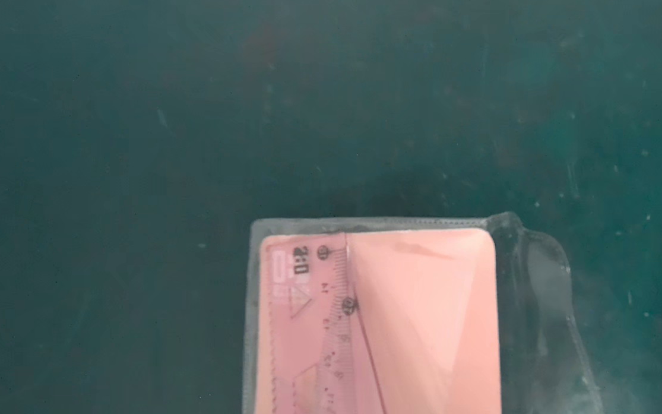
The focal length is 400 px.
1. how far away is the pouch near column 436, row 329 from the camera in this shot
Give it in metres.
It's roughly 0.095 m from the lens.
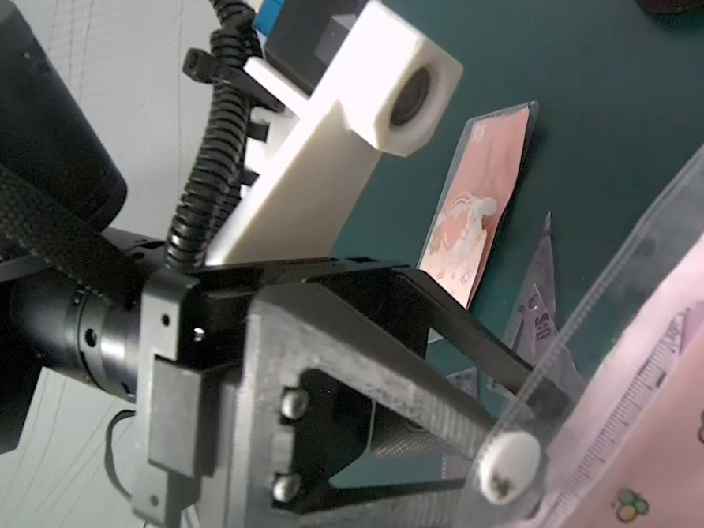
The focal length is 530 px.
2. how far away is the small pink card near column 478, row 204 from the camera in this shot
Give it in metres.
It's roughly 0.386 m from the lens.
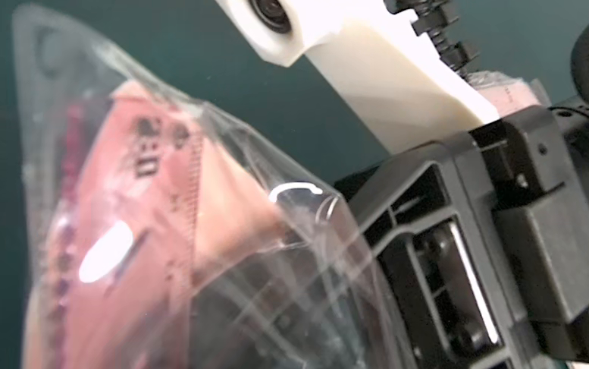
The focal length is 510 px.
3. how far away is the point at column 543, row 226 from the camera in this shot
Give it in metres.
It's roughly 0.112 m from the lens.
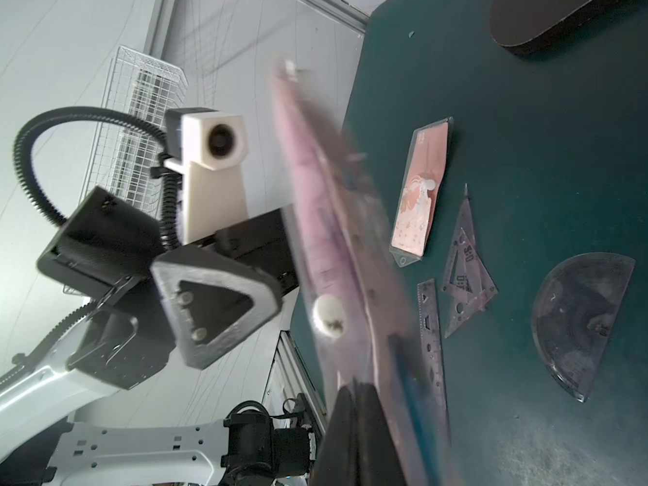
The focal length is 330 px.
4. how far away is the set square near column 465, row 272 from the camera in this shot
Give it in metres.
It's roughly 0.332 m from the lens.
